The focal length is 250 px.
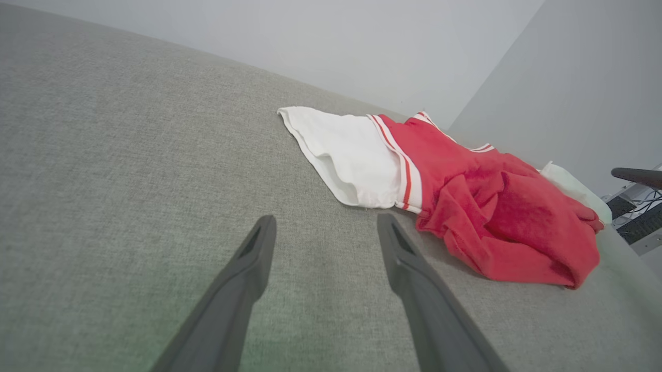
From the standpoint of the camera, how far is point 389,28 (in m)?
0.492

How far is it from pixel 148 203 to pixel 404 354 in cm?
16.7

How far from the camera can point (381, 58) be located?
53.0 cm

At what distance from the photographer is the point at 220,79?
0.259 meters

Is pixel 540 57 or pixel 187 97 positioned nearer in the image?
pixel 187 97

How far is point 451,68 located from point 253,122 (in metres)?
0.525

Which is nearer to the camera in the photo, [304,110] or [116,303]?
[116,303]

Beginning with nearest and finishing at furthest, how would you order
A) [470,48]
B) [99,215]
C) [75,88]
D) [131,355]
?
[131,355], [99,215], [75,88], [470,48]

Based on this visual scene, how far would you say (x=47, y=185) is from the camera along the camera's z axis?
0.130 m

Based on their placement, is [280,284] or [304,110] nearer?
[280,284]

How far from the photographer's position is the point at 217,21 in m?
0.437

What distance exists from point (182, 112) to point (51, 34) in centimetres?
17.9

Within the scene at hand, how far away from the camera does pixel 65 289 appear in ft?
0.345

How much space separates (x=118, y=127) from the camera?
0.562 ft

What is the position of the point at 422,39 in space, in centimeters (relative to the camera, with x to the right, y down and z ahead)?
(19.2, -28.4, 51.5)

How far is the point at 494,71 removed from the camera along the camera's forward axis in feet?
1.929

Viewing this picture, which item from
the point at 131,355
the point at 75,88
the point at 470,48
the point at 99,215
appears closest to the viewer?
the point at 131,355

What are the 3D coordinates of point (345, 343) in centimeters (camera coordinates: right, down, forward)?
(0.9, 8.7, 13.1)

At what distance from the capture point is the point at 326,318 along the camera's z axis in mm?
135

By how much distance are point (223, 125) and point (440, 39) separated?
509mm

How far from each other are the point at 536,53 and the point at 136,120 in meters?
0.763

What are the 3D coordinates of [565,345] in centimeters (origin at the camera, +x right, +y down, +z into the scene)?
(18.2, 12.9, 18.2)
